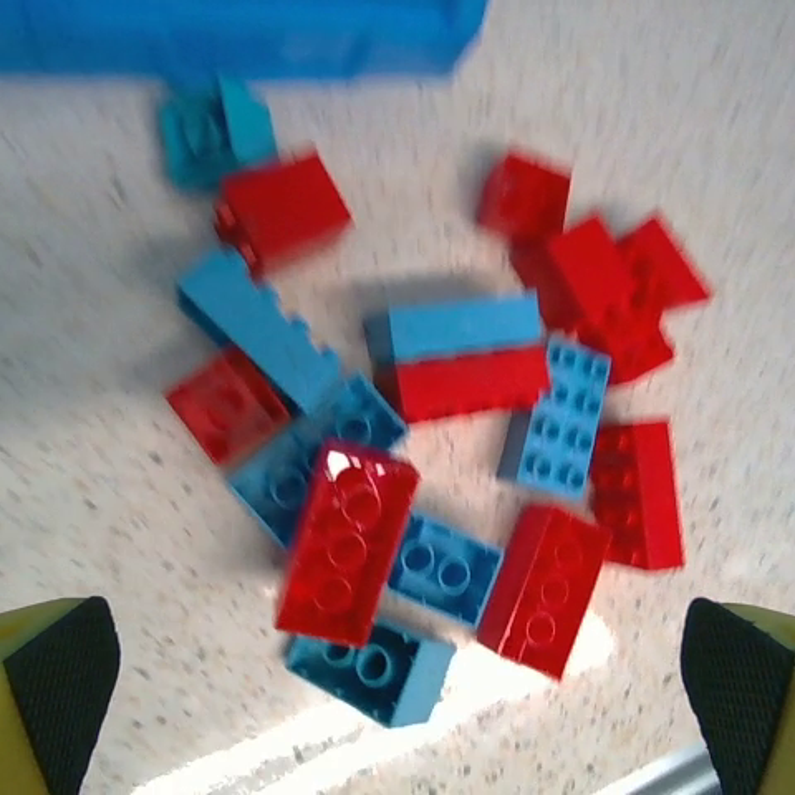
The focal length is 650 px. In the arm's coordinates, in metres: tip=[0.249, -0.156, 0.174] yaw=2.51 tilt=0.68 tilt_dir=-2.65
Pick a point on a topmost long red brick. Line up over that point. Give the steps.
Topmost long red brick: pixel (346, 542)
Where the gripper would land: (262, 540)
Gap right in the picture ~ 0.022 m
Gap up in the picture ~ 0.002 m
Picture right, in the arm's axes = (cos(yaw), sin(yaw)) = (cos(2.51), sin(2.51)) = (-0.807, 0.590)
Picture up, in the arm's axes = (-sin(yaw), cos(yaw)) = (-0.590, -0.807)
Move = gap right * picture right + gap up * picture up = 0.022 * (-0.807, 0.590) + 0.002 * (-0.590, -0.807) = (-0.019, 0.011) m
New position = tip + move = (0.249, -0.156) + (-0.019, 0.011) = (0.230, -0.145) m
Distance to move = sqrt((-0.019)**2 + 0.011**2) = 0.022 m
Lined up to begin with (within 0.02 m)? 0.022 >= 0.02, so no
